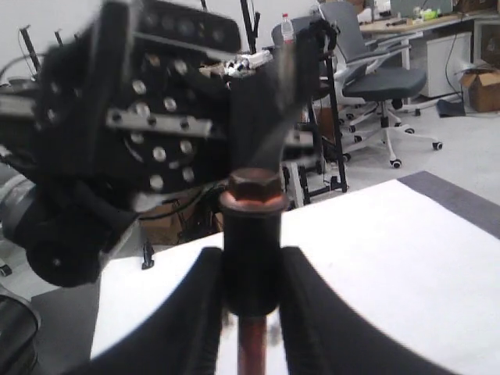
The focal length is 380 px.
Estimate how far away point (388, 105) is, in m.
2.88
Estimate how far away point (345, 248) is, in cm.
63.6
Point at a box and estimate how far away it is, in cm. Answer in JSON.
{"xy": [481, 85], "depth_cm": 297.9}
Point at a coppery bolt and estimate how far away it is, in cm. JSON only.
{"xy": [252, 183], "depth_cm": 10.5}
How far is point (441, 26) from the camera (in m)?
3.25
